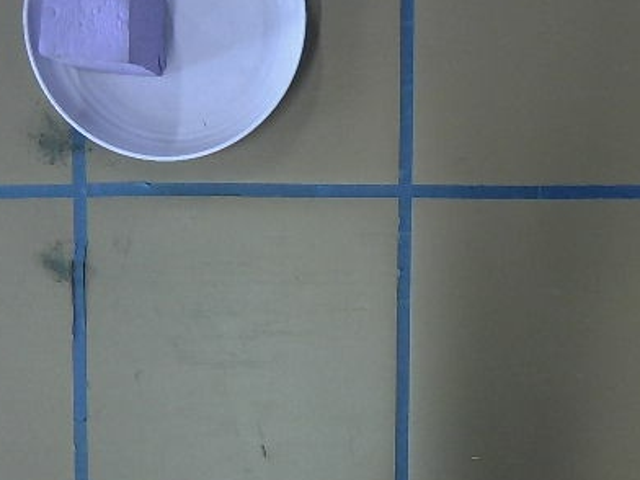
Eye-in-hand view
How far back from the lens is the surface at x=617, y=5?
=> ~52.3 centimetres
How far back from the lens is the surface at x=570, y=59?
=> ~52.9 centimetres
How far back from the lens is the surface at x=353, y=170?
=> ~55.3 centimetres
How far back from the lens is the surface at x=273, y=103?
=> ~53.7 centimetres
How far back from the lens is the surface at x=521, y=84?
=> ~53.4 centimetres
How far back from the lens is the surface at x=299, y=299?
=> ~56.2 centimetres
